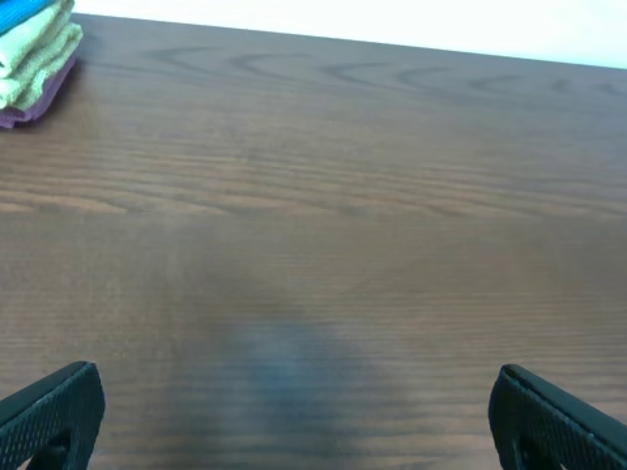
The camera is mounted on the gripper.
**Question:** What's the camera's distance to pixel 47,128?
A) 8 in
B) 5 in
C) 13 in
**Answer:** C)

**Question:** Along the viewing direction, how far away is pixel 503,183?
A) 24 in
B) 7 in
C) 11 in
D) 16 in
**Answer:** D)

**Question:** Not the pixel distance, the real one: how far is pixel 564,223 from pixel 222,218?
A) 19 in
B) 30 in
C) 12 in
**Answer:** C)

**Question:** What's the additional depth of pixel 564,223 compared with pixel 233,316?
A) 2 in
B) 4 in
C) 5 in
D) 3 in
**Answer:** C)

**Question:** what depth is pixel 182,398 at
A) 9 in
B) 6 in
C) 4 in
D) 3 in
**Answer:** A)

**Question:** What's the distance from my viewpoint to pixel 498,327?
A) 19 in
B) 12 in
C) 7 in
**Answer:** B)

